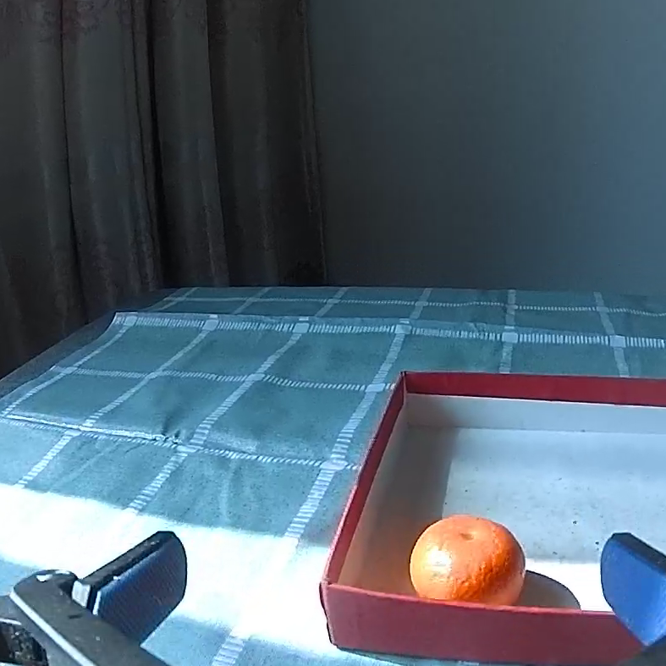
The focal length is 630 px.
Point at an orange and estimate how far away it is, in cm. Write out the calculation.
Position in the image: (470, 558)
Edge pixels: (411, 554), (524, 563)
Size in pixels = √((524 − 411)² + (563 − 554)²) = 113 px
True size ≈ 4.3 cm
Distance = focal length × true size / size in pixels = 630 × 4.3 / 113 = 24.0 cm
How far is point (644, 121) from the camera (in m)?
1.01
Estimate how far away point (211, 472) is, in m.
0.34
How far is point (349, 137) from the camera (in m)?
1.25
